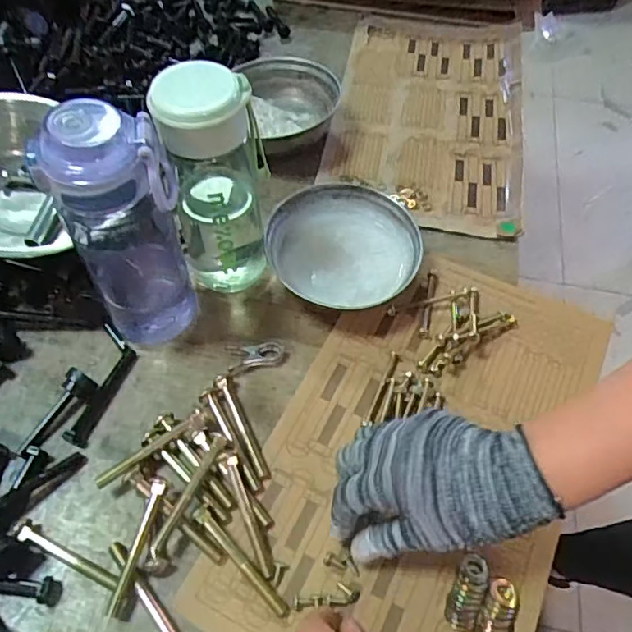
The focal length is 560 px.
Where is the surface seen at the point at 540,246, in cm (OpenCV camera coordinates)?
(61.2, -18.9, 153.7)

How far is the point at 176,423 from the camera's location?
0.467 metres

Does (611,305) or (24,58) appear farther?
(611,305)

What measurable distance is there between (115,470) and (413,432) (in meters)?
0.230

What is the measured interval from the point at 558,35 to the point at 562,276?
142.5 centimetres

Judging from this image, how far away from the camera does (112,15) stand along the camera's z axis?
0.758m

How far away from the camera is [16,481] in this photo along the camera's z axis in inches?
17.10

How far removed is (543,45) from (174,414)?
2.472 metres

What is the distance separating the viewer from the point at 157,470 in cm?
45.2

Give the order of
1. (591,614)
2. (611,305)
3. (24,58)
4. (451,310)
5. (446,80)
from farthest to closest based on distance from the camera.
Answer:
(611,305) > (591,614) > (446,80) > (24,58) > (451,310)

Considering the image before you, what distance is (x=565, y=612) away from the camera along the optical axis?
106.9 cm

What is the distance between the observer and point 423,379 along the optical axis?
0.485 m

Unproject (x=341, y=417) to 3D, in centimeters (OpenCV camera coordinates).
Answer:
(2.2, 8.6, 47.8)

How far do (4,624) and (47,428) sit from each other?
0.146 metres

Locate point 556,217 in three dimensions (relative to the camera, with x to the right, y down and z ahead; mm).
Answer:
(697, -287, 1638)

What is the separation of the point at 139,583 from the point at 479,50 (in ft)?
2.512

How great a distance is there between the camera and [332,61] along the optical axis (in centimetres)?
83.4

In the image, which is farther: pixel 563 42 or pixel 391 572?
pixel 563 42

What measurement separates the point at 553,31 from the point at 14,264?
8.389 ft

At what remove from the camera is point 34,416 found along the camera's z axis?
48.5 centimetres

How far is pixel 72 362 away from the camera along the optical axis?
0.514 metres

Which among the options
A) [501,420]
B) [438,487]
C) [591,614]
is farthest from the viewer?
[591,614]

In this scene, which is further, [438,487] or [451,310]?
[451,310]
